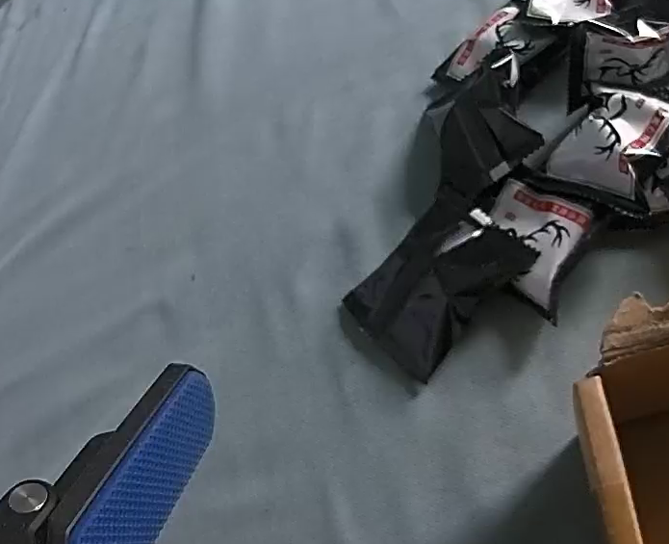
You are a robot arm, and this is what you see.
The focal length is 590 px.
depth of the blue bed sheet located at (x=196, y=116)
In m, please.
0.384 metres
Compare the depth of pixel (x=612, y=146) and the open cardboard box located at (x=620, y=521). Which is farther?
pixel (x=612, y=146)
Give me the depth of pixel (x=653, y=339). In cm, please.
14.1 centimetres
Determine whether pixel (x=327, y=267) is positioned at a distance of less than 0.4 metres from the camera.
yes
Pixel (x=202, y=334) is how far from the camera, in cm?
30.1 centimetres
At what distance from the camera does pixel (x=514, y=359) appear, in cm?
23.1 centimetres
